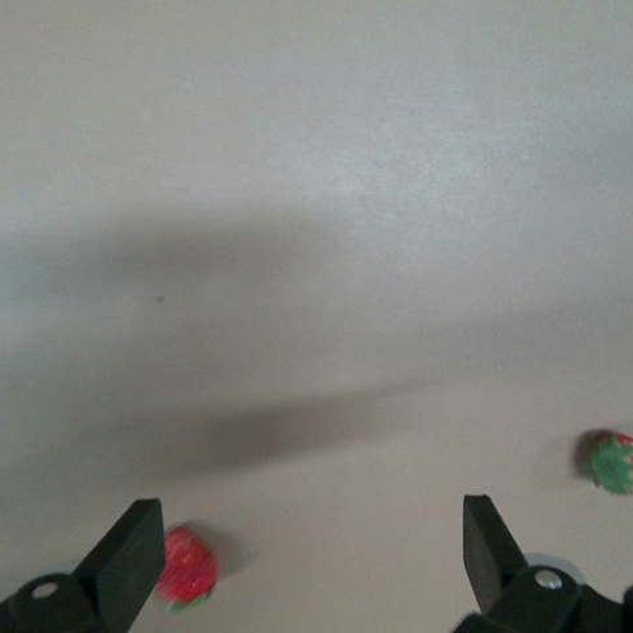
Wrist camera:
Seen from the gripper's frame, the fingertips reach the small red strawberry at (x=187, y=580) by moving 7 cm to the left, 8 cm down and 8 cm forward.
